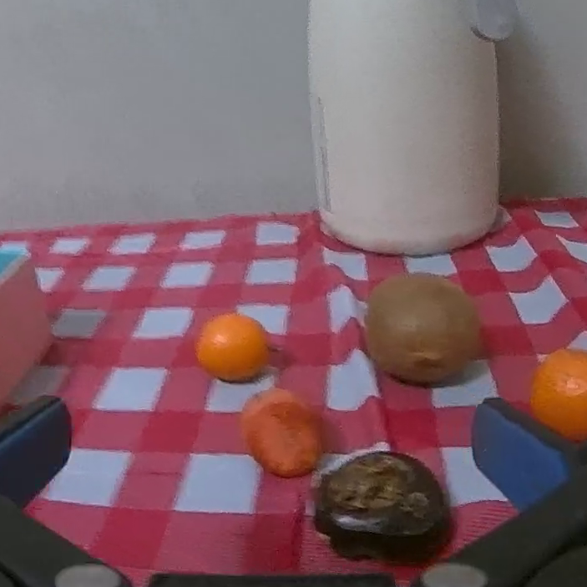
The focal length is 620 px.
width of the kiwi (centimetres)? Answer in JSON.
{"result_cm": 5.1}

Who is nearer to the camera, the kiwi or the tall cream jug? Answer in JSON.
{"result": "kiwi"}

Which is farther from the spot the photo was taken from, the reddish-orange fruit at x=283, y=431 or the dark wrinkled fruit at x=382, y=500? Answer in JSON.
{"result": "reddish-orange fruit"}

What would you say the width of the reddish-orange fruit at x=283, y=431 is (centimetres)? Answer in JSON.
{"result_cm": 2.9}

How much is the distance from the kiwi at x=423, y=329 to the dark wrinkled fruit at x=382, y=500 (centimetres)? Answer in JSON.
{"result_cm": 9.3}

